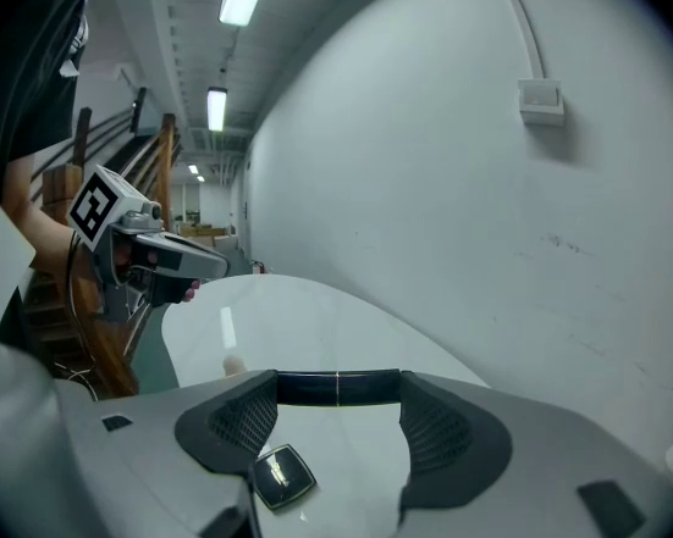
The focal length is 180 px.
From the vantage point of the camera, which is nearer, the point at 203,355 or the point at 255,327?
the point at 203,355

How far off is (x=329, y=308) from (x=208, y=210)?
4605 millimetres

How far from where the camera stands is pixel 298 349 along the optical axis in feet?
1.249

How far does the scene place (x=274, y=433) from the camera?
20.0cm

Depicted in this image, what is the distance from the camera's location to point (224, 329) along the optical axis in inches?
16.15

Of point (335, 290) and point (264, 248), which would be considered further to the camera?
point (264, 248)

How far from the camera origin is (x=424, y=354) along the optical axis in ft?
1.280

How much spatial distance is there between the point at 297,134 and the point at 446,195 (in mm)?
1185

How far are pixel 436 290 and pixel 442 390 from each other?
0.444 meters

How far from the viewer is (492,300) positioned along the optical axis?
0.328 m

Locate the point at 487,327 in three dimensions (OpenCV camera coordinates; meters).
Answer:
(0.341, 0.126, 0.334)

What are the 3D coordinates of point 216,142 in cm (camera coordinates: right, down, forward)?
(-239.9, -260.7, 300.4)

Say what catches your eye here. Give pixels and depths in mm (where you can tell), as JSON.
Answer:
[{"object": "square compact", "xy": [282, 475]}, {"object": "dark tube", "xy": [307, 387], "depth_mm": 91}, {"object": "table", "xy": [307, 322], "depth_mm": 484}]

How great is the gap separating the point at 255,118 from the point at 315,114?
8.602 ft

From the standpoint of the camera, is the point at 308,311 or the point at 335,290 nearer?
the point at 308,311

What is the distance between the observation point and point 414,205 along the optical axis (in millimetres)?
487

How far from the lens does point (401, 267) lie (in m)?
0.543

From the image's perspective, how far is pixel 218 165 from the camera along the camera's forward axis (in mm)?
3633
